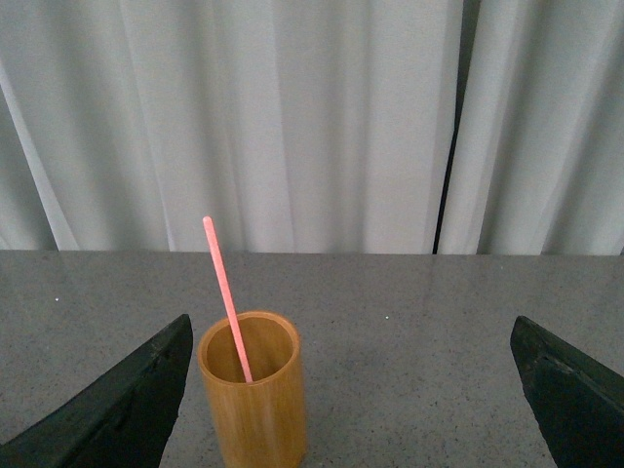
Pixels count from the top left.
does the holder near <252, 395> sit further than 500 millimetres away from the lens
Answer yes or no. No
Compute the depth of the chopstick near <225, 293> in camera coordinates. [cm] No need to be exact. 32 centimetres
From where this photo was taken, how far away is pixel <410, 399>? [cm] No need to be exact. 40 centimetres
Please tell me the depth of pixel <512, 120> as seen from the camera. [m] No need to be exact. 0.55 metres
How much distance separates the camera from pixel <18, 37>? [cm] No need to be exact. 51 centimetres
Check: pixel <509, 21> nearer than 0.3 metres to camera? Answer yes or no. No
